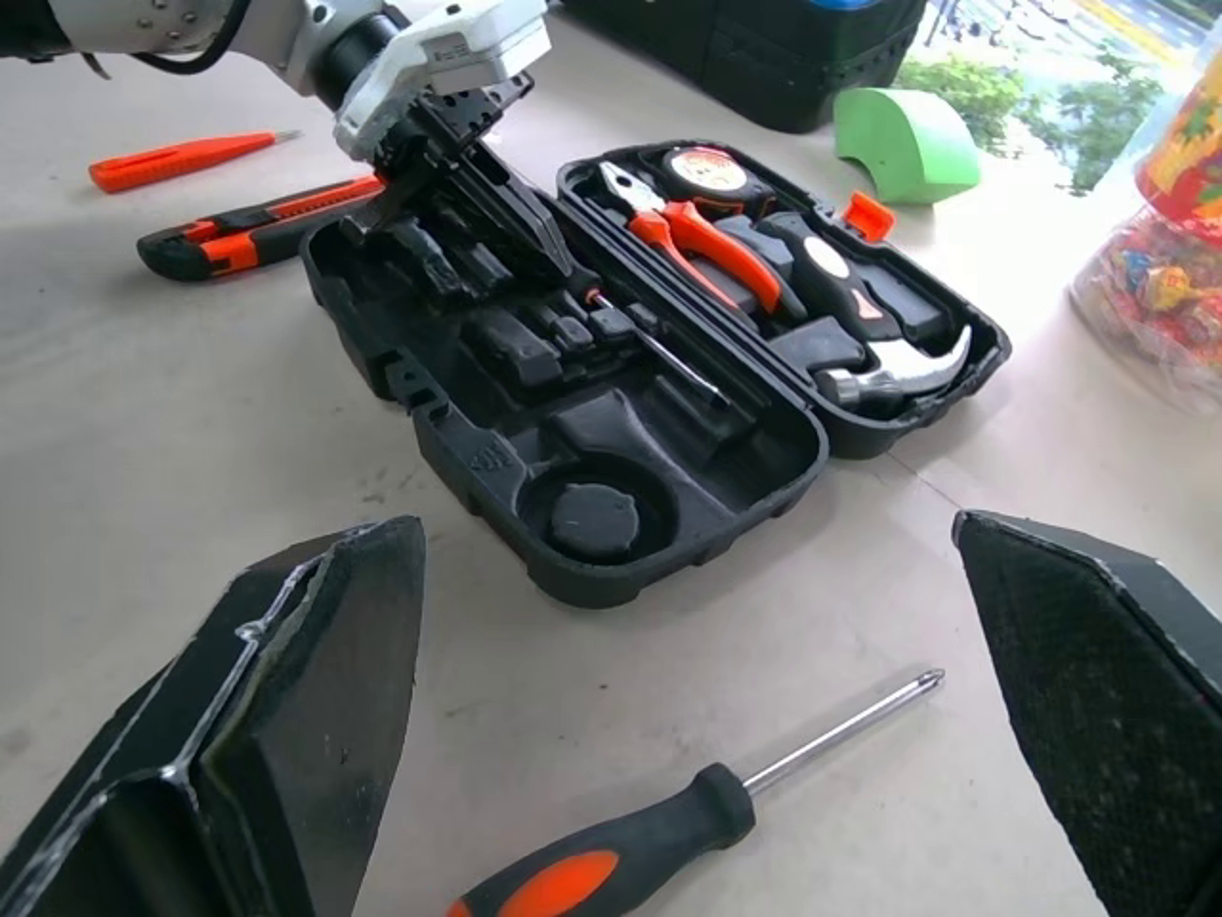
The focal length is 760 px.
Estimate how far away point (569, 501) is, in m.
0.282
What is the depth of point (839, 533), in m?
0.308
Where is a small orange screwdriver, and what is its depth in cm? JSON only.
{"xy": [182, 161], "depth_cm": 41.1}
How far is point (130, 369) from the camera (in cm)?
31.8
